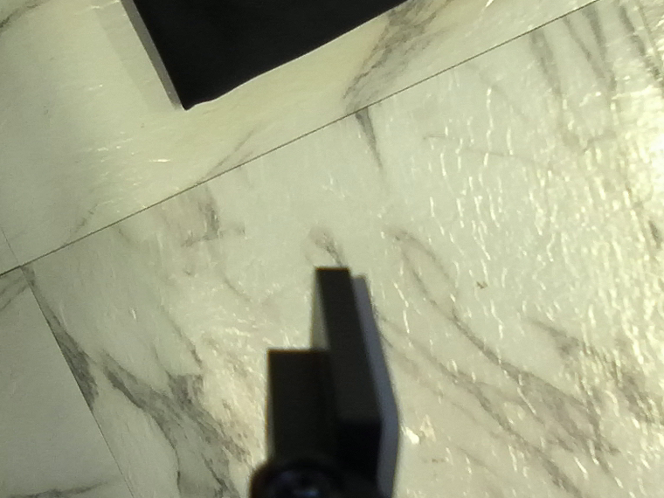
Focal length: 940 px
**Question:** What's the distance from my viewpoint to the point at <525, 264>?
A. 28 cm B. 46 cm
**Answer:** B

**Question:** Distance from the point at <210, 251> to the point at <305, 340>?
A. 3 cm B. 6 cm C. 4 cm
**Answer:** B

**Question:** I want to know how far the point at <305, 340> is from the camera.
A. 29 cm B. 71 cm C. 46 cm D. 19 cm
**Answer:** C

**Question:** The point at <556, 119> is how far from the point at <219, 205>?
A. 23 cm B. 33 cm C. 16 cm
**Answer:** C

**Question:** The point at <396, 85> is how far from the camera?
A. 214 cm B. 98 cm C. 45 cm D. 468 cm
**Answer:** C

